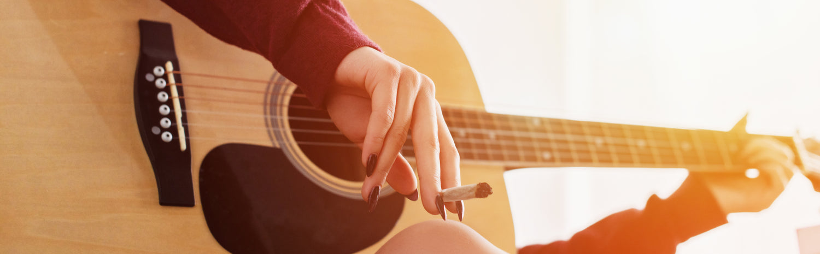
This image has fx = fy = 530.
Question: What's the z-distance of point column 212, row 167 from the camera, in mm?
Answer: I'd estimate 428 millimeters.

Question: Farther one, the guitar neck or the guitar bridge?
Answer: the guitar neck

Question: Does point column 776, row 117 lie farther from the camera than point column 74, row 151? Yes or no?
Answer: Yes.

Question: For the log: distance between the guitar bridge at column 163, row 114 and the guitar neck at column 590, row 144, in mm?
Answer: Straight line: 440 millimeters.

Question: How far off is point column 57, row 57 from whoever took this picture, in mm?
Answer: It's roughly 404 millimeters from the lens.

